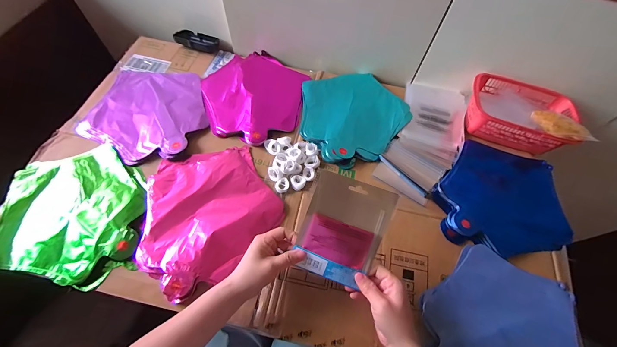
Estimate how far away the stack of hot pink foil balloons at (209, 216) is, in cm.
48.9
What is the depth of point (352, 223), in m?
0.391
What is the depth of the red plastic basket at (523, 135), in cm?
60.7
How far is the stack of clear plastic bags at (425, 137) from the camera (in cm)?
60.8
